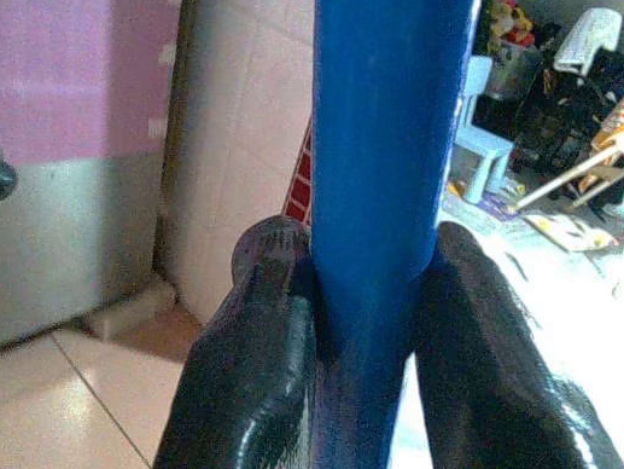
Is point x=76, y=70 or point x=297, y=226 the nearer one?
point x=297, y=226
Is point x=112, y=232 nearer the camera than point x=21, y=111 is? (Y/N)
N
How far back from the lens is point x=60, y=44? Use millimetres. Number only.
732
